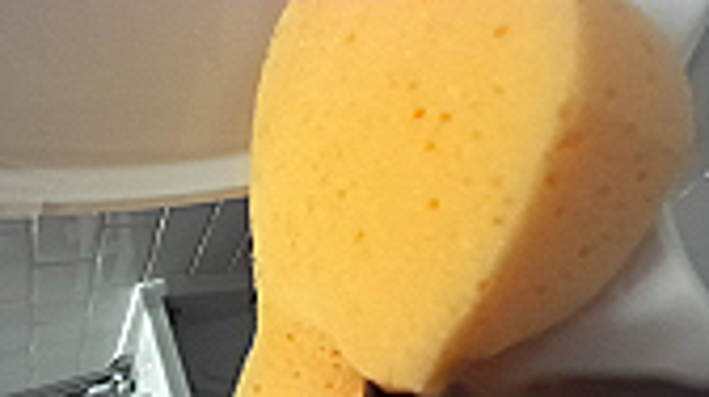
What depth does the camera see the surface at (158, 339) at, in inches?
Approx. 23.6 in
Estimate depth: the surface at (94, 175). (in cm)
Approx. 14.5 cm
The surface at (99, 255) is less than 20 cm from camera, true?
No
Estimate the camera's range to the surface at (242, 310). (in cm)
Approx. 83.3 cm
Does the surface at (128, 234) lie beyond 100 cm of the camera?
No
